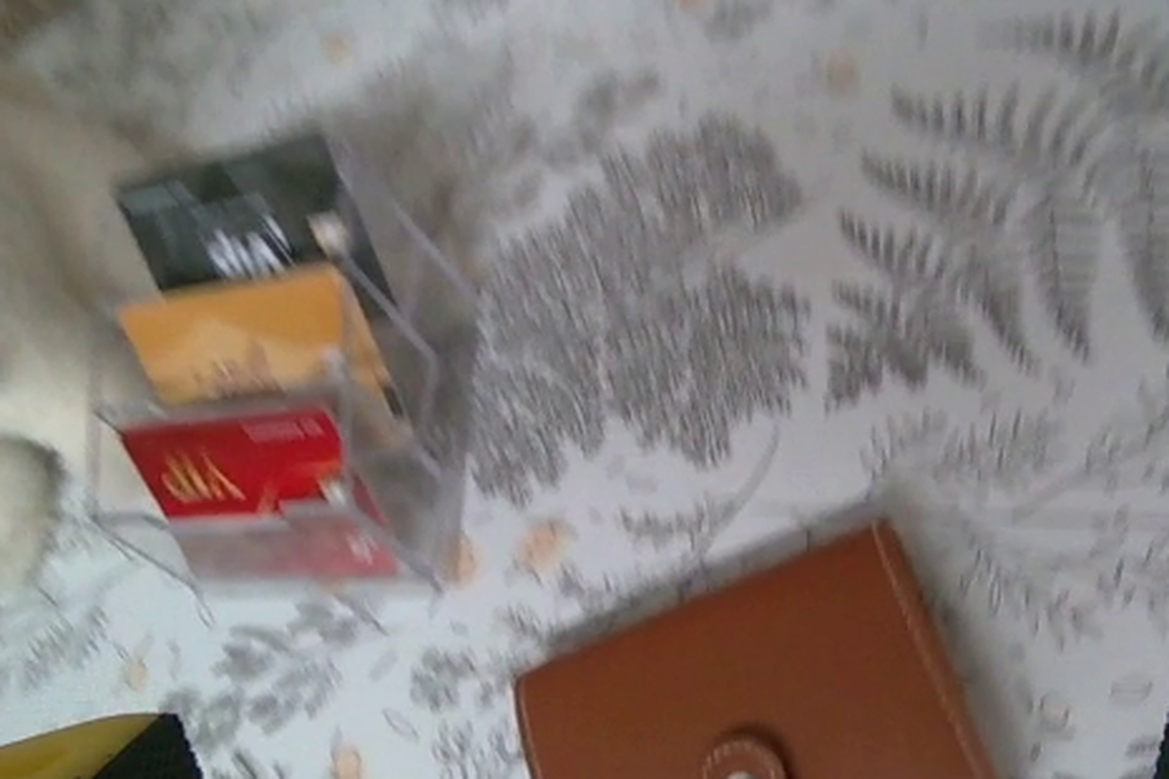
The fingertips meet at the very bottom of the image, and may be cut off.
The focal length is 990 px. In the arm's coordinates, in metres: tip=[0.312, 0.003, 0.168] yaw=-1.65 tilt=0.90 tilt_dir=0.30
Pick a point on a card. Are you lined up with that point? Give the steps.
Card: at (272, 209)
Going straight down, the gripper lands at: (943, 753)
Error right in the picture: about -0.163 m
Error up in the picture: about 0.149 m
Picture right, in the arm's axes = (cos(yaw), sin(yaw)) = (cos(-1.65), sin(-1.65)) = (-0.079, -0.997)
Picture up, in the arm's axes = (-sin(yaw), cos(yaw)) = (0.997, -0.079)
Move = error right * picture right + error up * picture up = -0.163 * (-0.079, -0.997) + 0.149 * (0.997, -0.079) = (0.161, 0.151) m
New position = tip + move = (0.312, 0.003) + (0.161, 0.151) = (0.473, 0.154) m
Length of the move = sqrt(0.161^2 + 0.151^2) = 0.221 m
Lined up (within 0.02 m)? 0.221 >= 0.02, so no
